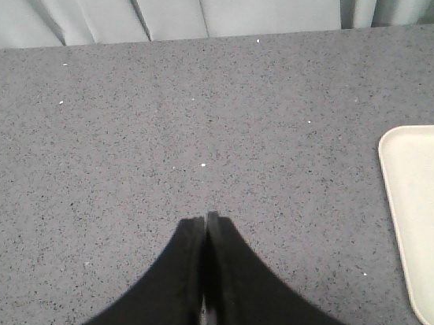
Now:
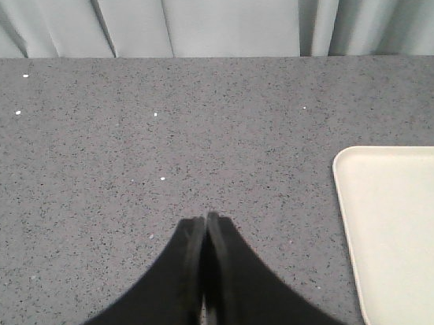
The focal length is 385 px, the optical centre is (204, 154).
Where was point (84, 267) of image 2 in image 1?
[133, 253]
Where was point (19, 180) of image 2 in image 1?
[67, 169]
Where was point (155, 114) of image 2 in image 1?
[193, 99]
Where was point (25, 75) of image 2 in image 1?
[65, 64]
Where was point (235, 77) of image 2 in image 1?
[273, 56]
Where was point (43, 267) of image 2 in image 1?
[95, 254]
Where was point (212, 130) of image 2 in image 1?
[250, 113]
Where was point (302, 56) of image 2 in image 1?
[343, 28]
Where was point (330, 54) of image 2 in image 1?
[373, 25]
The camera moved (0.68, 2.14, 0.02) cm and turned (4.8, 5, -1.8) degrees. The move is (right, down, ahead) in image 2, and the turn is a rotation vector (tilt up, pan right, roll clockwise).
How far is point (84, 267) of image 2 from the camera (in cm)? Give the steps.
Match in image 1: (133, 253)
Lens distortion: small
Without the rotation = (133, 253) rotated by (-4.8, -5, 1.8) degrees = (91, 288)
Disparity in y = 288 − 267 = 21 px
Pixels from centre = 288 − 154 = 134 px
Depth = (focal length × move down − pixels from centre × move ahead) / disparity = (385 × 2.14 − 134 × 0.02) / 21 = (823.9 − 2.68) / 21 = 821.22 / 21 = 39.1 cm
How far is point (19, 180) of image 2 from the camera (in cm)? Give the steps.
Match in image 1: (67, 169)
Lens distortion: small
Without the rotation = (67, 169) rotated by (-4.8, -5, 1.8) degrees = (26, 198)
Disparity in y = 198 − 180 = 18 px
Pixels from centre = 198 − 154 = 44 px
Depth = (focal length × move down − pixels from centre × move ahead) / disparity = (385 × 2.14 − 44 × 0.02) / 18 = (823.9 − 0.88) / 18 = 823.02 / 18 = 45.7 cm
